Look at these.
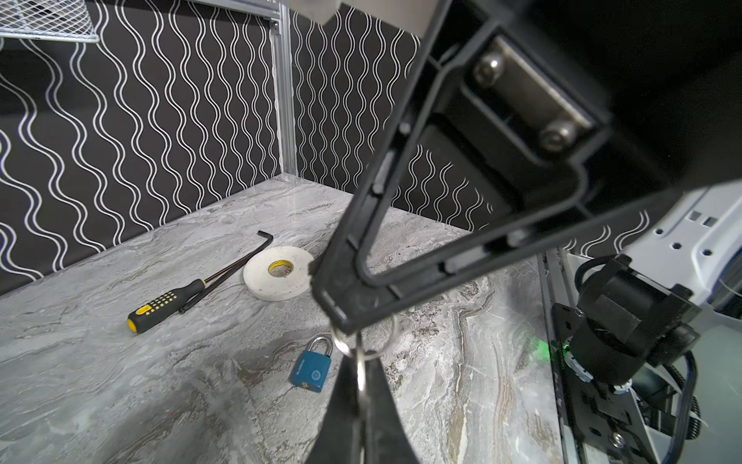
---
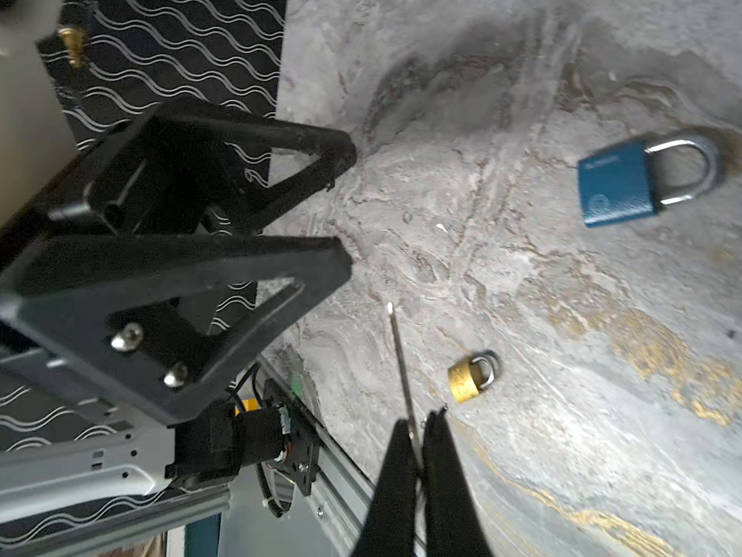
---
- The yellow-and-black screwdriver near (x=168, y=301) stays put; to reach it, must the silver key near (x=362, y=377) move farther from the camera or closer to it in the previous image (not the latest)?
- Farther
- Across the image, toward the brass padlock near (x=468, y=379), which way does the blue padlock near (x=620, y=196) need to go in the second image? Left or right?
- Left
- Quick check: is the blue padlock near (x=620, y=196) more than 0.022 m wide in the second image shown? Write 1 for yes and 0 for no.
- 1
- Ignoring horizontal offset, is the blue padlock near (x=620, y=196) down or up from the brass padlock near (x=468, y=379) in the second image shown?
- Up
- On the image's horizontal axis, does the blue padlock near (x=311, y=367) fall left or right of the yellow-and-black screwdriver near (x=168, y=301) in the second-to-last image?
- Right
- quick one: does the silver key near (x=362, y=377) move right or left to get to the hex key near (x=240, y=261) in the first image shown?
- Left
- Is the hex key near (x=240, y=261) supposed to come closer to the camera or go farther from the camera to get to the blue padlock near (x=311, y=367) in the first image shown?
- Closer
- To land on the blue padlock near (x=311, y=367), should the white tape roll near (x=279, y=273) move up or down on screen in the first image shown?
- Down
